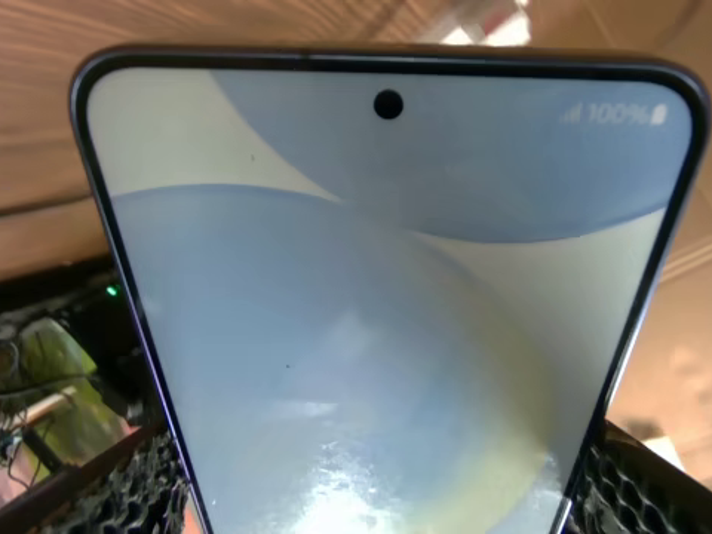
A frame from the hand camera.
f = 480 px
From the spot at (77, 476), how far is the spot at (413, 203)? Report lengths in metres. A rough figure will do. ~0.06 metres
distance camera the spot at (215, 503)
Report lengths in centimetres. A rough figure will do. 10 centimetres.
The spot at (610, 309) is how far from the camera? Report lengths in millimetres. Roughly 68 millimetres.
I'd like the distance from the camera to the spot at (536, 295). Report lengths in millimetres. Around 69 millimetres.
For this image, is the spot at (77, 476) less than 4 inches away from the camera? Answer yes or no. yes
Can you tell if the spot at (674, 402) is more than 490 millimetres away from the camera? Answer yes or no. yes
